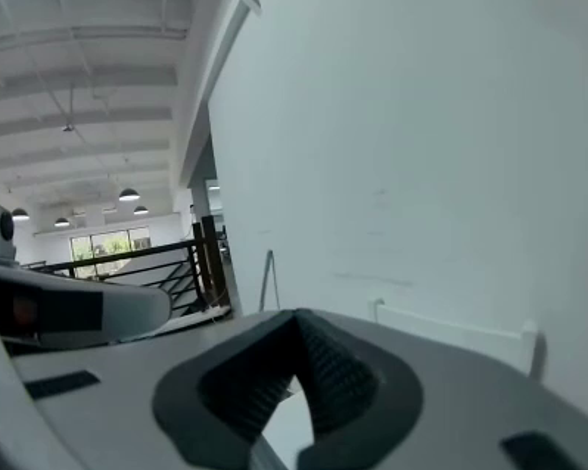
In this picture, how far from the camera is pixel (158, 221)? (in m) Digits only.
5.323
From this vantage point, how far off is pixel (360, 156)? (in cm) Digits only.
47.1
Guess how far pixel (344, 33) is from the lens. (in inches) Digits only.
15.6
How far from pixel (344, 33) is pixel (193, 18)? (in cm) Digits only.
226.3
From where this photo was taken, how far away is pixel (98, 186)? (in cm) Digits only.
457.7
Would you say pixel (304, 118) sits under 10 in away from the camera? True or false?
false
